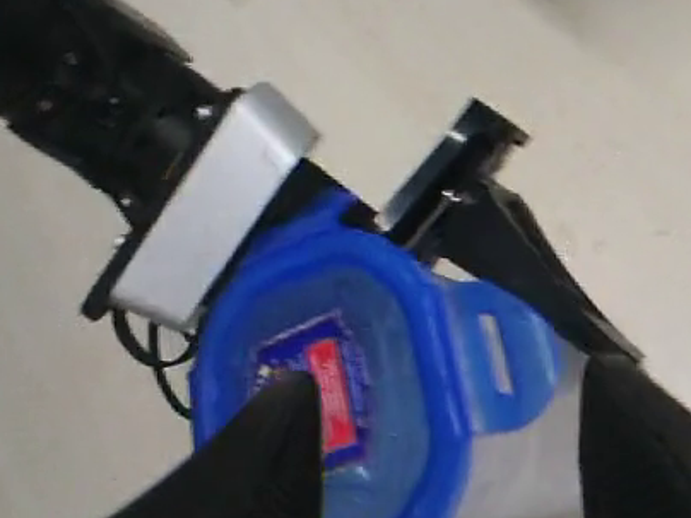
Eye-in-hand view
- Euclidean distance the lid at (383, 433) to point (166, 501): 11.8 centimetres.
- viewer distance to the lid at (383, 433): 19.6 centimetres.
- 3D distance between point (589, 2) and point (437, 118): 10.1 centimetres.
